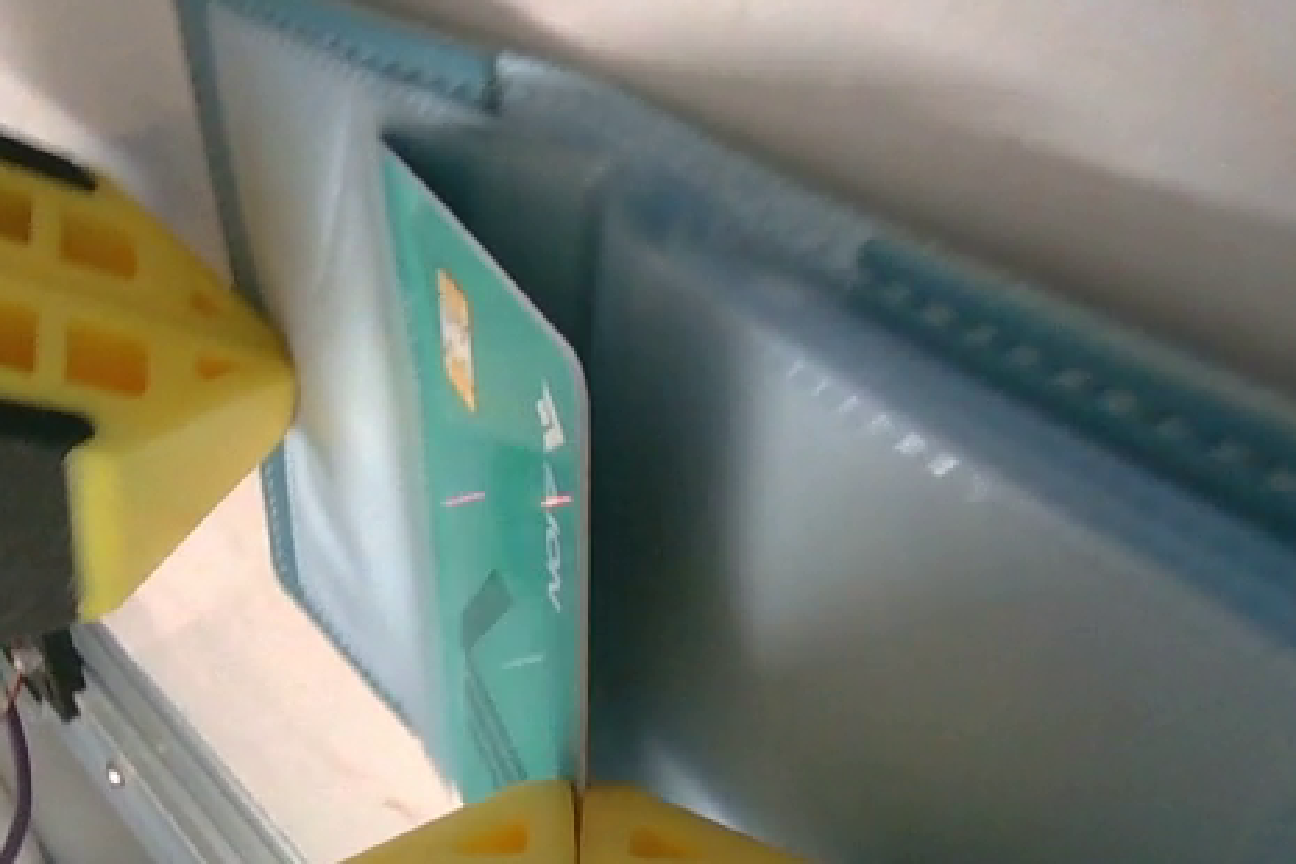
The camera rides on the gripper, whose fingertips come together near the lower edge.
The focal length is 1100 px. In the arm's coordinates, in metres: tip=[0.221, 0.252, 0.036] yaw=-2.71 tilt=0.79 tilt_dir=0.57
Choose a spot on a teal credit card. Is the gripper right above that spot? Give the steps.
Teal credit card: pixel (503, 388)
Spot straight below the gripper: (687, 752)
Error right in the picture ≈ -0.019 m
Error up in the picture ≈ 0.032 m
Picture right, in the arm's axes = (cos(yaw), sin(yaw)) = (cos(-2.71), sin(-2.71)) = (-0.908, -0.418)
Picture up, in the arm's axes = (-sin(yaw), cos(yaw)) = (0.418, -0.908)
Move = error right × picture right + error up × picture up = -0.019 × (-0.908, -0.418) + 0.032 × (0.418, -0.908) = (0.031, -0.021) m
Goal = tip + move = (0.221, 0.252) + (0.031, -0.021) = (0.252, 0.231) m
Distance to move = √(0.031² + (-0.021)²) = 0.037 m
Lined up (within 0.02 m)? 0.037 ≥ 0.02, so no
